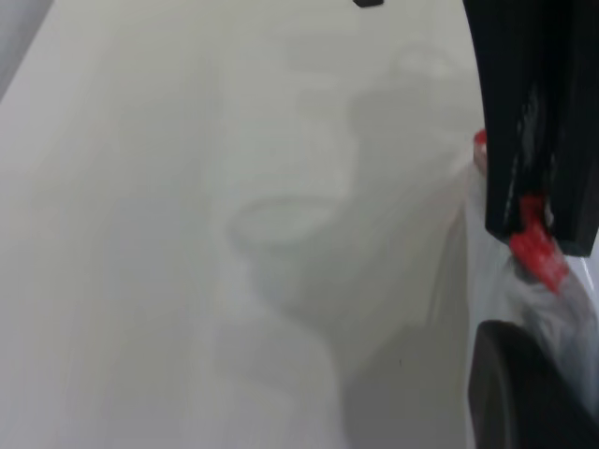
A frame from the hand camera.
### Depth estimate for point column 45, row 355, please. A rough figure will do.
approximately 32cm

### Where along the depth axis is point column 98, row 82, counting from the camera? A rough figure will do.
approximately 43cm

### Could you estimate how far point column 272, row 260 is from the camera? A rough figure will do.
approximately 34cm

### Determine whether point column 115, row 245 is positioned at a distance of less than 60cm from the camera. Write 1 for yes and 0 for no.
1

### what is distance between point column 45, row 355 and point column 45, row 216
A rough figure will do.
approximately 10cm

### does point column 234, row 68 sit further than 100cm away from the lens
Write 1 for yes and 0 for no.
0

